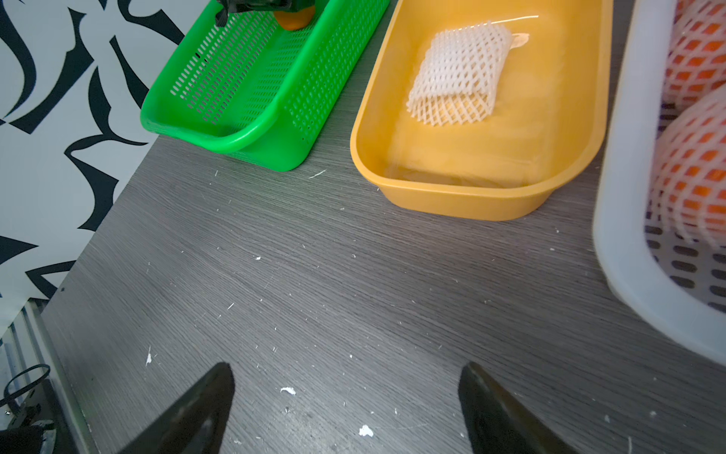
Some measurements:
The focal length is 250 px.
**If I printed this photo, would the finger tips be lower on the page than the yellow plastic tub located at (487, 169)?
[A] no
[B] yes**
B

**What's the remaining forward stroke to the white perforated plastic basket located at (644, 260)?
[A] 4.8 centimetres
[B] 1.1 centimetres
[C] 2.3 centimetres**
B

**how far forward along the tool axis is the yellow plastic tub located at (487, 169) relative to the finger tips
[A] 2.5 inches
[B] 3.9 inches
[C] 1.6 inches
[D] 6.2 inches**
D

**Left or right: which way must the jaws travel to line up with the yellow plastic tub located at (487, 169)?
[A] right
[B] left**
A

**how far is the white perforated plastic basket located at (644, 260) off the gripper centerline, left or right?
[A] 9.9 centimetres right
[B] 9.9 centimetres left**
A

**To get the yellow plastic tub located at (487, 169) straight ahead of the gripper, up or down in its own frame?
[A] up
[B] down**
A

